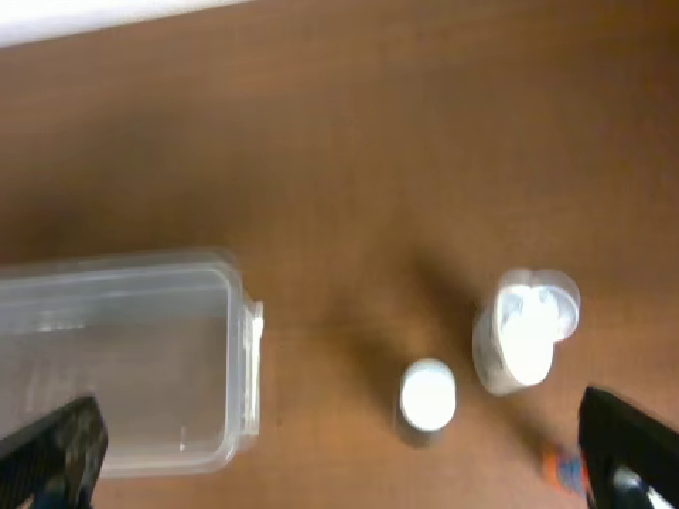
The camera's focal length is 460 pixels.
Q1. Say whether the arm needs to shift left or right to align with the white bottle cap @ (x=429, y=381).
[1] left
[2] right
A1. [2] right

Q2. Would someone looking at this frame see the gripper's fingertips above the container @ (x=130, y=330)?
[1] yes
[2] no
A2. [2] no

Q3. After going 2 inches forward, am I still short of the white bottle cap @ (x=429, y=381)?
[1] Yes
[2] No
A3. [1] Yes

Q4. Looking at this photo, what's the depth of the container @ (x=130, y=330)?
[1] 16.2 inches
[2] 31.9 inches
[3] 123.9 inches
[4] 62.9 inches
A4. [1] 16.2 inches

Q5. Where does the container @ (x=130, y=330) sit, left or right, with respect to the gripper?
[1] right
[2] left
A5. [2] left

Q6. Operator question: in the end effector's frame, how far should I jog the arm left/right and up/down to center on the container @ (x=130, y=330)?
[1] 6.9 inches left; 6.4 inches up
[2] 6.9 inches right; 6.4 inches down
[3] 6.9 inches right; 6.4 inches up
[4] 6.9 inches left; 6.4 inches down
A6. [4] 6.9 inches left; 6.4 inches down

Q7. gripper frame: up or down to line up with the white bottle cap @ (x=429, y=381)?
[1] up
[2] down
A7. [2] down

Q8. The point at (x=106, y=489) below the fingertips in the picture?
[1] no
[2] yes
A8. [2] yes

